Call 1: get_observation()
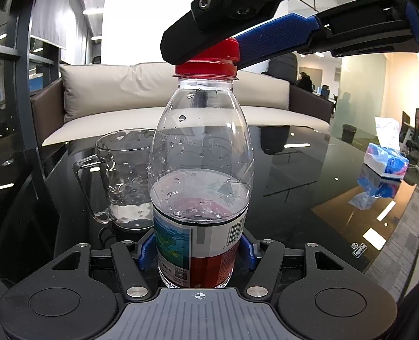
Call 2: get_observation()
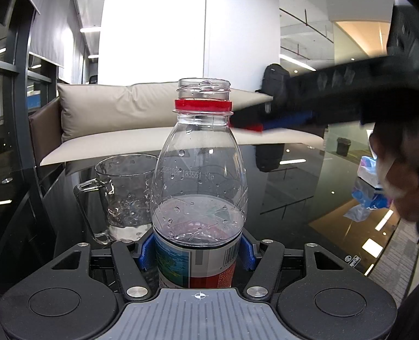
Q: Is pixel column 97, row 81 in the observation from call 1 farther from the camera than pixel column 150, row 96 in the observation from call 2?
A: no
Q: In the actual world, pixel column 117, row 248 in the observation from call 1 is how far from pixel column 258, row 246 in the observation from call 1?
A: 2.9 inches
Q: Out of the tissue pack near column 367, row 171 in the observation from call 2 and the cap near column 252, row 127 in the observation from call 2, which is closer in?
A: the cap
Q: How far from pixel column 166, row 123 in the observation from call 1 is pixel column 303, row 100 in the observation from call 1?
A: 86.0 inches
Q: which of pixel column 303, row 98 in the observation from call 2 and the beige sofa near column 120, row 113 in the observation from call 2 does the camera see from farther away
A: the beige sofa near column 120, row 113 in the observation from call 2
